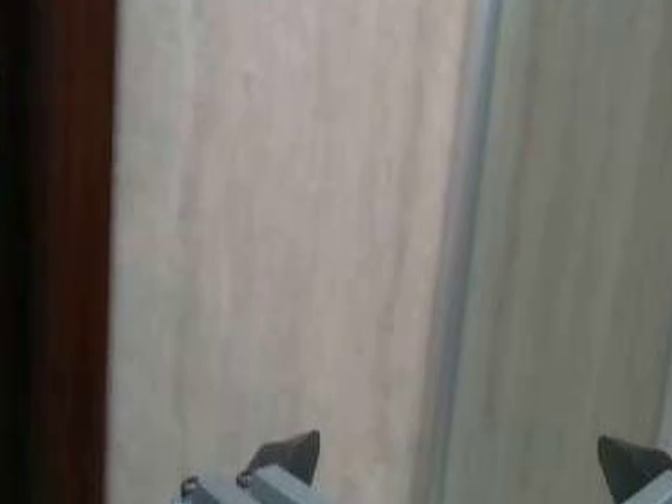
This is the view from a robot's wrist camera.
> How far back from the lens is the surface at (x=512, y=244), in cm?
About 90.2 cm.
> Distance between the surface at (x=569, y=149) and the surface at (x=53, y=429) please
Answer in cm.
About 71.7 cm.
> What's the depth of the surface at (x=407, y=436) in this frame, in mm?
About 1059 mm.
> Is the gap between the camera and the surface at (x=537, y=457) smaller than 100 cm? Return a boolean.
True
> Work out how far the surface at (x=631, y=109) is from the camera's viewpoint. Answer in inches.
About 29.2 in.
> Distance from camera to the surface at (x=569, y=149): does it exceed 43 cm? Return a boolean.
True
